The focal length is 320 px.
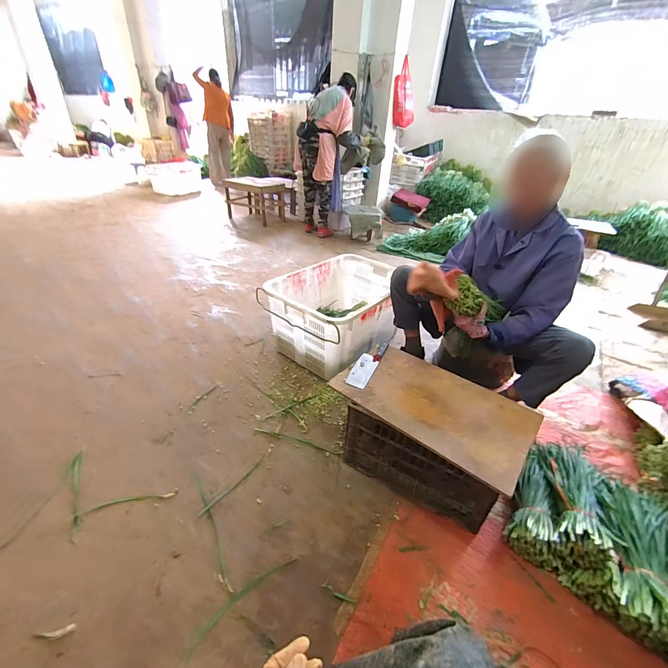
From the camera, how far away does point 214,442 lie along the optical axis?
118.8 cm

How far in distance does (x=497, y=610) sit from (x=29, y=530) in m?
1.265

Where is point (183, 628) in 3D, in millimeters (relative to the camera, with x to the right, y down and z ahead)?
(-349, 682, 740)

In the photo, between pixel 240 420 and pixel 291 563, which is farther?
pixel 240 420

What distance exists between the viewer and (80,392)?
131.0 centimetres

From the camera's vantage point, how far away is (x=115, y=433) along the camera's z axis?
117.3cm

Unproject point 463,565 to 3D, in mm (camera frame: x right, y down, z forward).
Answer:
(356, 637, 880)

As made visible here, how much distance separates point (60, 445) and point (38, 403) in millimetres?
280

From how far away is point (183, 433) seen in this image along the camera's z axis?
1201 millimetres

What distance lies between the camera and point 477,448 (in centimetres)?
82.9

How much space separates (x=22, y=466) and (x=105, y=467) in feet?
0.940

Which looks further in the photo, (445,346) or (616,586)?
(445,346)

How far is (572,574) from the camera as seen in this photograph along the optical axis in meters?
0.848

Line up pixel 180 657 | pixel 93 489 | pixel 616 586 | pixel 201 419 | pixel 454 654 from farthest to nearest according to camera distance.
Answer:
pixel 201 419
pixel 93 489
pixel 616 586
pixel 180 657
pixel 454 654

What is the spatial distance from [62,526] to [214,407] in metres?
0.552

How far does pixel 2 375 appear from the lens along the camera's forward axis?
1367 mm

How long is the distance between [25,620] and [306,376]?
1061mm

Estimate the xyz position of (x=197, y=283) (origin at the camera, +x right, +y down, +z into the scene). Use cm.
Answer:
(-95.8, -35.5, 224.9)

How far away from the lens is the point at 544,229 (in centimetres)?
112.0

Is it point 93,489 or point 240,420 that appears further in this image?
point 240,420

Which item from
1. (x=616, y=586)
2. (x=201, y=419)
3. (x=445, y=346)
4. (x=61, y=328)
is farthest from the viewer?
(x=61, y=328)

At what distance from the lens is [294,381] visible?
145.8 cm

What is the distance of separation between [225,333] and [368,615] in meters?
1.356
